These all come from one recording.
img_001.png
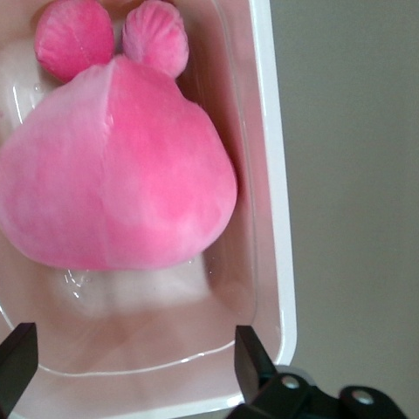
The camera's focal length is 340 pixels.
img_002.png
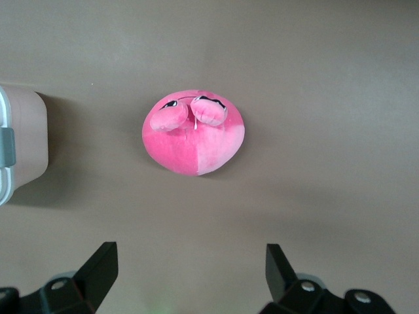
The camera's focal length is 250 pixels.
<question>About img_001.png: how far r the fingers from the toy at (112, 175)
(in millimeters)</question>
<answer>93 millimetres.</answer>
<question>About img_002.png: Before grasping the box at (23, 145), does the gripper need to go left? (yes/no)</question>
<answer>Yes.</answer>
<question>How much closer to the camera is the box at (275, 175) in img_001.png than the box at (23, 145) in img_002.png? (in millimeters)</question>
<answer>241 millimetres.</answer>
